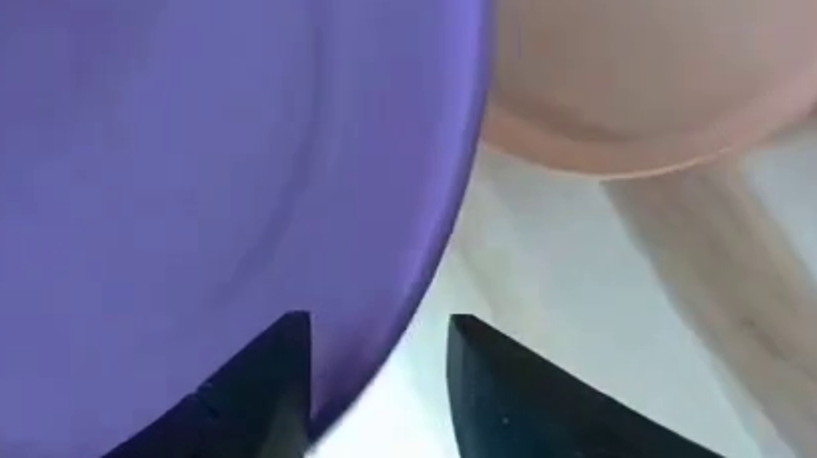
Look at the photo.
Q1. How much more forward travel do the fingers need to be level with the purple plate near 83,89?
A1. 5.0 cm.

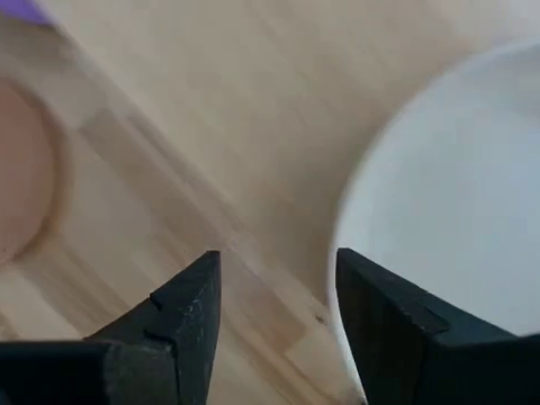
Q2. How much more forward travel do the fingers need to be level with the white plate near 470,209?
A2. 7.9 cm.

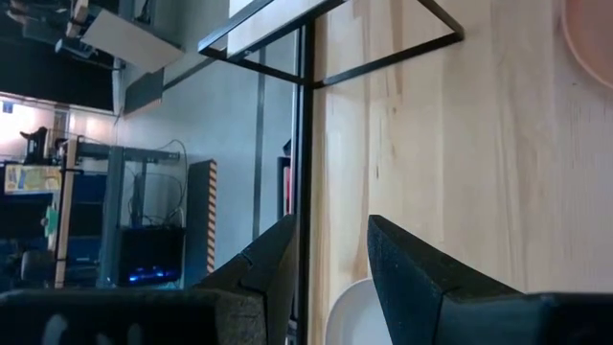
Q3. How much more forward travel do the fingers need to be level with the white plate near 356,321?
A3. 18.8 cm.

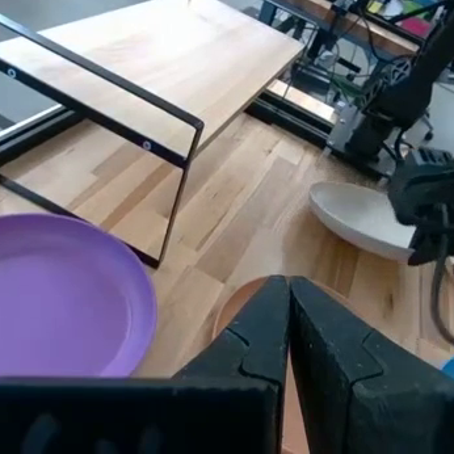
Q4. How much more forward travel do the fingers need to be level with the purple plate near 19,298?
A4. 21.7 cm.

